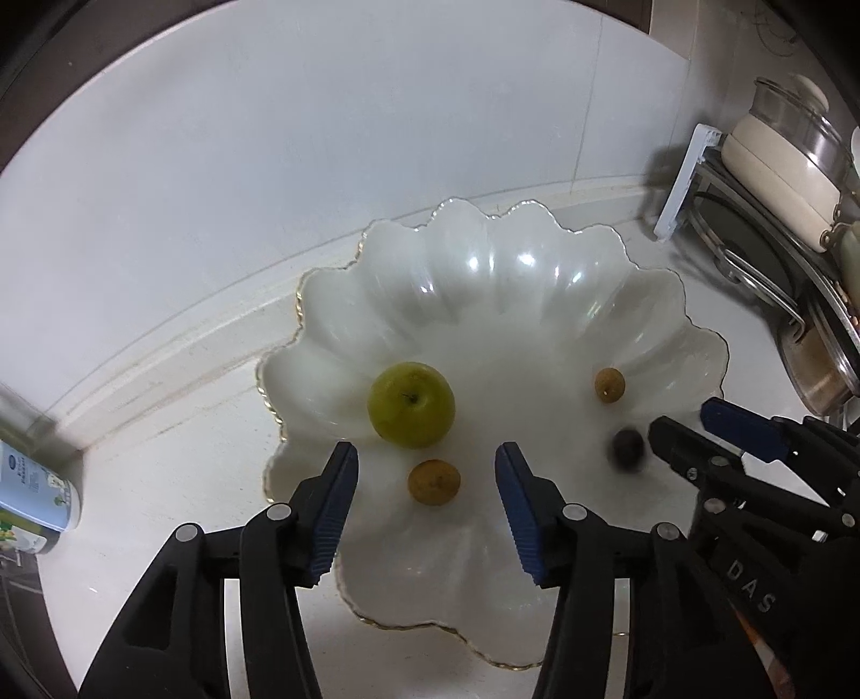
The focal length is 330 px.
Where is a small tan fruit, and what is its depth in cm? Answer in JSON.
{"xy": [434, 482], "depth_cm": 17.0}
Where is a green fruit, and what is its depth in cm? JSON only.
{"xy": [410, 401], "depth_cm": 16.8}
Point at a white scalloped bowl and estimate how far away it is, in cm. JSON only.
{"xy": [517, 307], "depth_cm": 24.6}
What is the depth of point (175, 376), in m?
0.217
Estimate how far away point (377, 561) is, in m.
0.129
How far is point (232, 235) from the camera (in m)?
0.178
